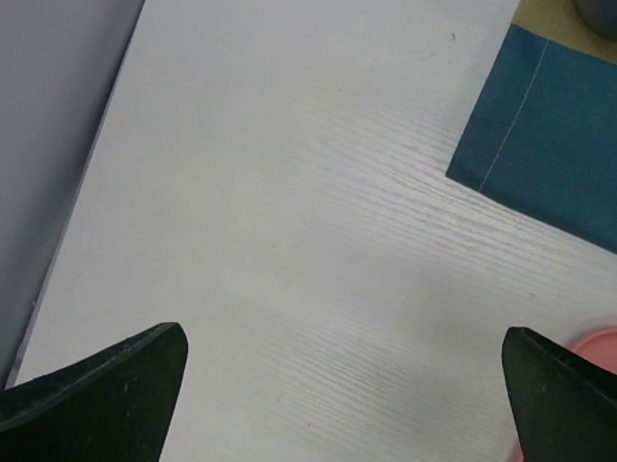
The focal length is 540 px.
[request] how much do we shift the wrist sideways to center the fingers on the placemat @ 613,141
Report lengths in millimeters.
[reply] right: 144 mm
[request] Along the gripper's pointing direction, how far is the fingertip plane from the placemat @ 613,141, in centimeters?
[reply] 16.6 cm
